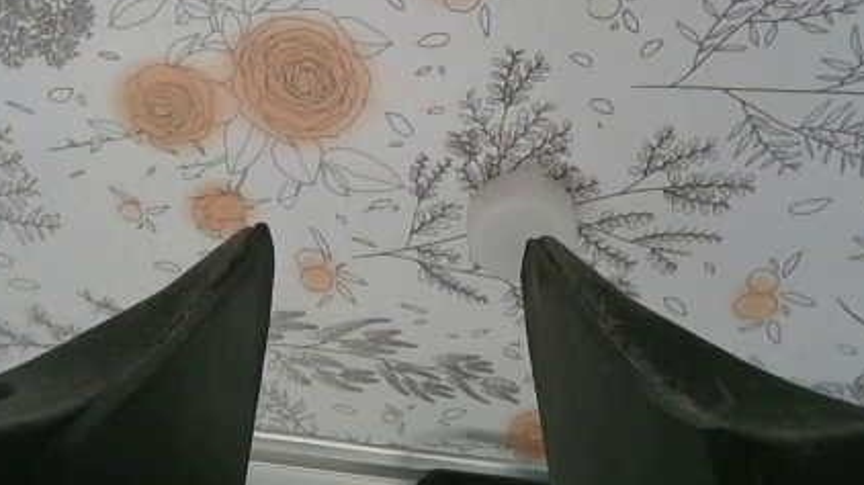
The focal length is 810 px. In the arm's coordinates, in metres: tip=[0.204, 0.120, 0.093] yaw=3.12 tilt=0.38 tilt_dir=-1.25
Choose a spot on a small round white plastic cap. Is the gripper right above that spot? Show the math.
Small round white plastic cap: pixel (521, 207)
Going straight down, the gripper lands at: (440, 67)
Offset right in the picture: about 0.025 m
Offset up in the picture: about -0.037 m
Picture right, in the arm's axes = (cos(yaw), sin(yaw)) = (cos(3.12), sin(3.12)) = (-1.000, 0.022)
Picture up, in the arm's axes = (-sin(yaw), cos(yaw)) = (-0.022, -1.000)
Move = offset right * picture right + offset up * picture up = 0.025 * (-1.000, 0.022) + (-0.037) * (-0.022, -1.000) = (-0.024, 0.038) m
New position = tip + move = (0.204, 0.120) + (-0.024, 0.038) = (0.180, 0.158) m
Distance to move = sqrt((-0.024)^2 + 0.038^2) = 0.045 m
Lined up (within 0.02 m)? 0.045 >= 0.02, so no
